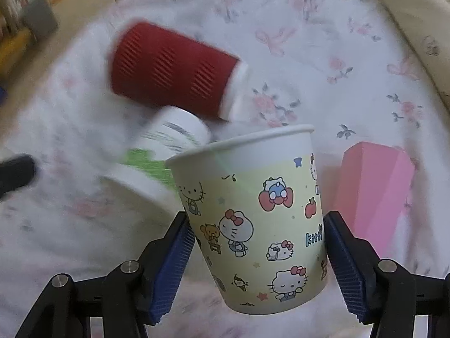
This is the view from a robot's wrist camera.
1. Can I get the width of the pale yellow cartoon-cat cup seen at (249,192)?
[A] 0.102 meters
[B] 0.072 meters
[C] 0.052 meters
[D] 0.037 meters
C
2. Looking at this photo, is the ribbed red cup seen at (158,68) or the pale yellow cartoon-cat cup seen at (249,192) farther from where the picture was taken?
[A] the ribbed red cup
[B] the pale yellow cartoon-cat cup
A
